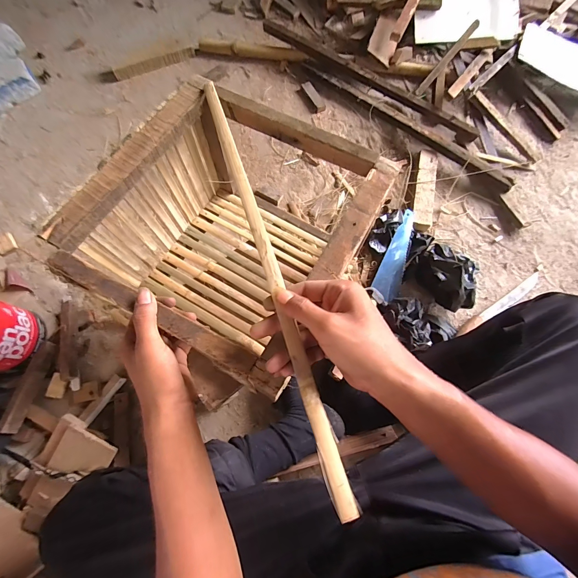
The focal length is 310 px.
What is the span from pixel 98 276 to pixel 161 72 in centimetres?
102.0

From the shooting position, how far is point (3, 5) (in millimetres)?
1113

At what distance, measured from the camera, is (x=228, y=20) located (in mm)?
1100

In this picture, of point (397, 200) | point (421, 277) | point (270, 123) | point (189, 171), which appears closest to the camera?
point (270, 123)

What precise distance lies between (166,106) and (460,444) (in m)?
0.507

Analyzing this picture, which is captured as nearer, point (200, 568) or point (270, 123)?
point (200, 568)

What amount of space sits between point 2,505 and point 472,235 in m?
1.296

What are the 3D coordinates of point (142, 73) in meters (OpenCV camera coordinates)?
(-0.483, -0.712, 1.022)

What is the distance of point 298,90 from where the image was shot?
993 millimetres

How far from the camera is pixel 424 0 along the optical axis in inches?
38.67

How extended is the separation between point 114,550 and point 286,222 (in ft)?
1.905

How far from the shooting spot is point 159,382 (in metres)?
0.301

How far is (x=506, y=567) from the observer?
0.333m

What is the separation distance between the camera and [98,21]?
3.612ft

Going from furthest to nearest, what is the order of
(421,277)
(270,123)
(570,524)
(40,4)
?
(40,4) → (421,277) → (270,123) → (570,524)

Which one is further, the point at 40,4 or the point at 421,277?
the point at 40,4

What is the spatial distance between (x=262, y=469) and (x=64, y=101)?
3.971 feet

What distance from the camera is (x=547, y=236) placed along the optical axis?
894 mm

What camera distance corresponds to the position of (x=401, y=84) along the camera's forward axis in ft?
3.326

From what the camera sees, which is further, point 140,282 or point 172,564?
point 140,282

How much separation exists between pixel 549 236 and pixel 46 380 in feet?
4.457

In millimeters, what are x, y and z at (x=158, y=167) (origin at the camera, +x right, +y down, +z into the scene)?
(-193, -179, 456)

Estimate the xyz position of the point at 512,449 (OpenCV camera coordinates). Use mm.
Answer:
(188, 135, 261)
